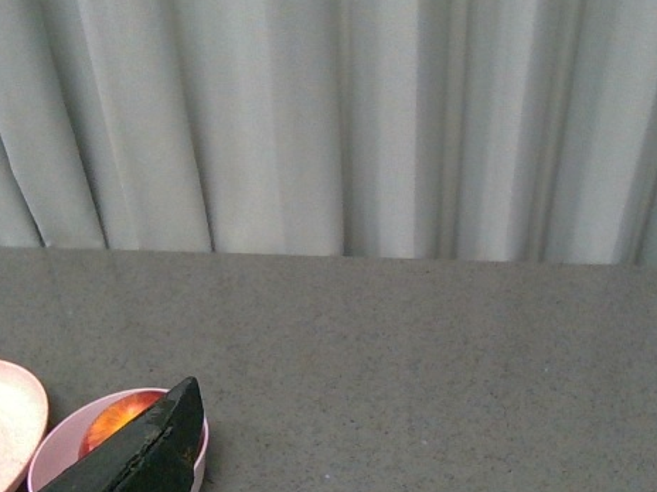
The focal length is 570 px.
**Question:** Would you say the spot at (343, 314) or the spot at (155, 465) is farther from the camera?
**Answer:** The spot at (343, 314).

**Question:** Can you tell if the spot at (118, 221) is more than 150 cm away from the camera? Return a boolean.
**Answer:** False

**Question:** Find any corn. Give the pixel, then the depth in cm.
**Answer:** No corn in view.

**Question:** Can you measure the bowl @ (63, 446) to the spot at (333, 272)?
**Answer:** 36.4 cm.

